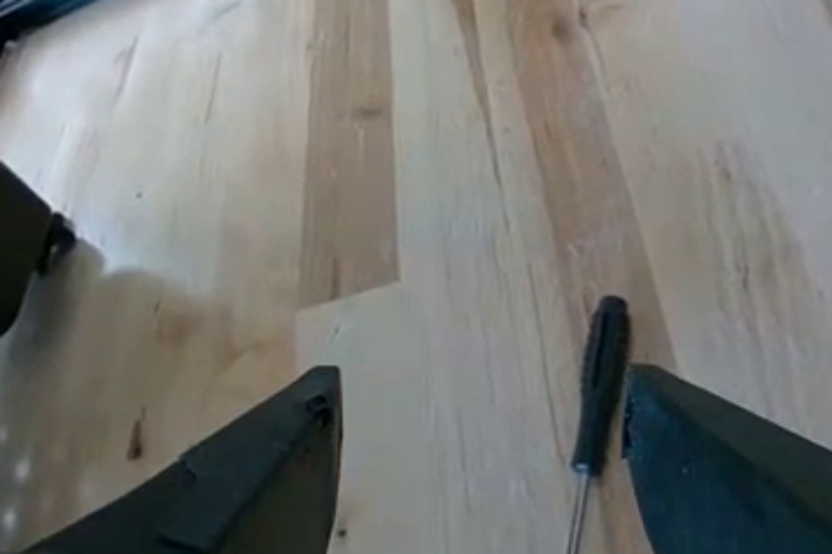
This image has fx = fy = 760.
**Question:** Check whether the end effector's approach axis comes within 29 mm of the screwdriver @ (593, 431). (Y/N)
**Answer:** N

**Question:** What is the projected distance from the fingertips to the screwdriver @ (593, 431) along the approach direction? Tell me briefly.
**Answer:** Approx. 90 mm.

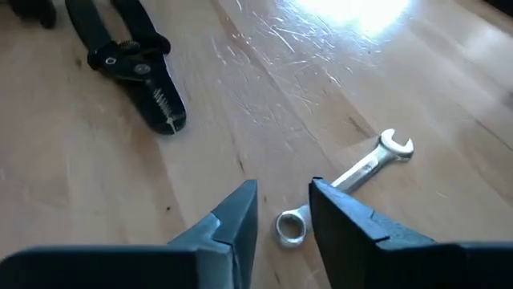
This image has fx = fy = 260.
**Question:** What is the projected distance from the fingertips to the small silver wrench @ (352, 173) along the approach direction? Tell me briefly.
**Answer:** Approx. 38 mm.

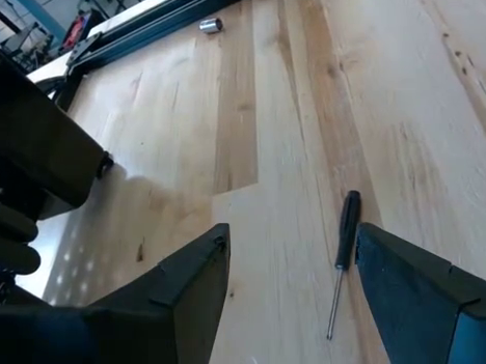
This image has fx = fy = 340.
**Question:** What is the projected distance from the fingertips to the small screwdriver @ (344, 253) along the approach direction? Tell me briefly.
**Answer:** Approx. 89 mm.

